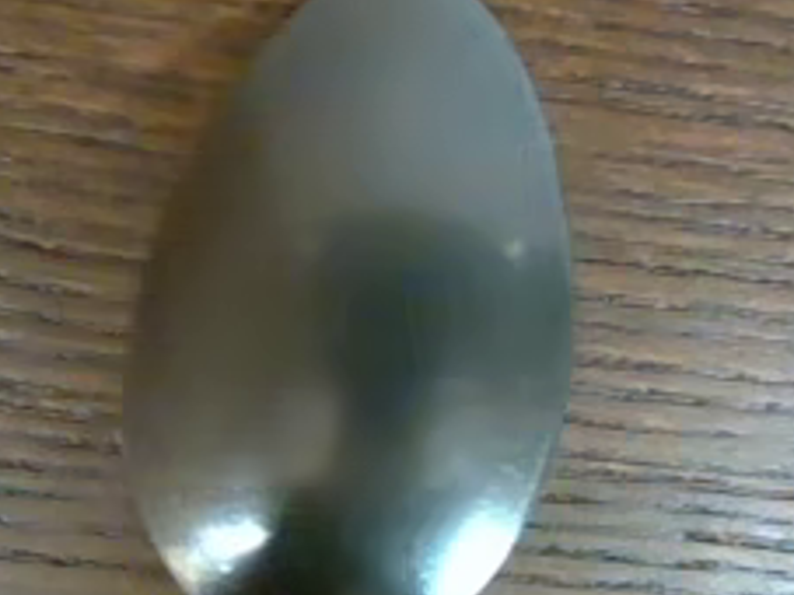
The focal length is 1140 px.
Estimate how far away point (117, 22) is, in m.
0.07
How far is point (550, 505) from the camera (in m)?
0.09
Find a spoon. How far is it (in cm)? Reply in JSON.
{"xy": [348, 383], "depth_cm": 8.0}
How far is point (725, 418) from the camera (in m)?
0.09
